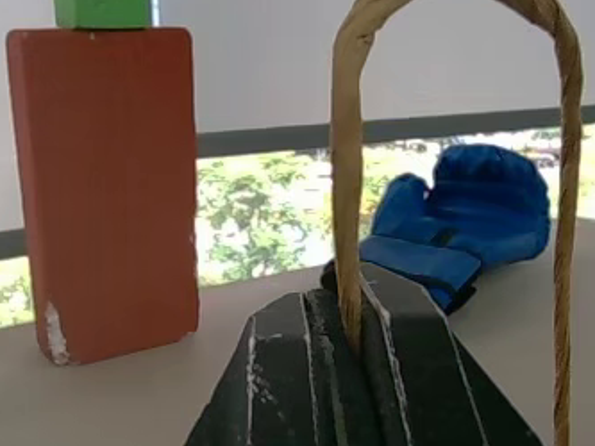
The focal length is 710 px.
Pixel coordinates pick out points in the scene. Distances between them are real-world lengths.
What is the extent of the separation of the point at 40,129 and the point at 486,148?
1.418ft

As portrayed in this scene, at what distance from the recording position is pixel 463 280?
567mm

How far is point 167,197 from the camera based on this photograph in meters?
0.51

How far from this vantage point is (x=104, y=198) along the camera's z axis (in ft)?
1.61

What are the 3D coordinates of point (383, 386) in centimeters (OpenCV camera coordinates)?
(0.8, 1.5, 6.6)

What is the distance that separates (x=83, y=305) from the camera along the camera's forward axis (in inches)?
19.66

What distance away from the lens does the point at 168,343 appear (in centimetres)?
53.5

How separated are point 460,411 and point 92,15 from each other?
1.474 feet

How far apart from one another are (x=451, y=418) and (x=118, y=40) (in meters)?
0.45

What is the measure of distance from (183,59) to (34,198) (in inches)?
5.49

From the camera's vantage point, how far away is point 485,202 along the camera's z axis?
0.72m

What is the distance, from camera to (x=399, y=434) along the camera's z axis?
61 mm

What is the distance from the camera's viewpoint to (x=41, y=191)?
0.47 metres

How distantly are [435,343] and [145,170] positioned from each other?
1.470 ft

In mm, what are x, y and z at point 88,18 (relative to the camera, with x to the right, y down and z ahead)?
(-135, -133, 459)

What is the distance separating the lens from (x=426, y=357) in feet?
0.23

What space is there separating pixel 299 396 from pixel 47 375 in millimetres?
458

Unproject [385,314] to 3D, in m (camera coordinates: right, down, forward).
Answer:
(0.009, 0.010, 0.075)
